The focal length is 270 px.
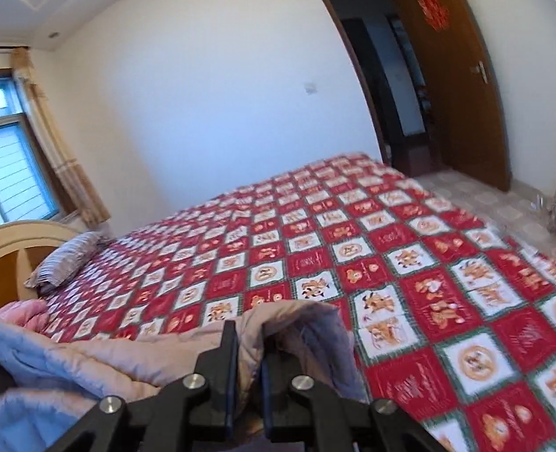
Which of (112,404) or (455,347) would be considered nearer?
(112,404)

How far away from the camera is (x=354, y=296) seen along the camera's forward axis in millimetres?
432

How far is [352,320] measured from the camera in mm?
384

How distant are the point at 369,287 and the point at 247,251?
0.38 metres

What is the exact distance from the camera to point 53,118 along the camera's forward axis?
150.4 centimetres

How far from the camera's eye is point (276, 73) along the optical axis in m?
1.99

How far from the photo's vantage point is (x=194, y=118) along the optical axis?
2.07 m

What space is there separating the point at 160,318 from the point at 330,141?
6.677 ft

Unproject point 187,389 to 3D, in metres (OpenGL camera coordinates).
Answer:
(-0.025, -0.046, -0.063)

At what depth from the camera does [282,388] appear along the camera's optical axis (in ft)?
0.23

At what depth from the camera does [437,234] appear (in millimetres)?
494

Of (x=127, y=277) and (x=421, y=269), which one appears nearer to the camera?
(x=421, y=269)

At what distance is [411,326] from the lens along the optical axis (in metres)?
0.33

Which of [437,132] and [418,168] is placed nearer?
[437,132]

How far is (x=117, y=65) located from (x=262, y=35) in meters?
1.27

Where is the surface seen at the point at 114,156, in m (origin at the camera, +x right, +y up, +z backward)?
(-1.439, 0.675, -2.069)

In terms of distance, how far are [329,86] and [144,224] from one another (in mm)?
2063

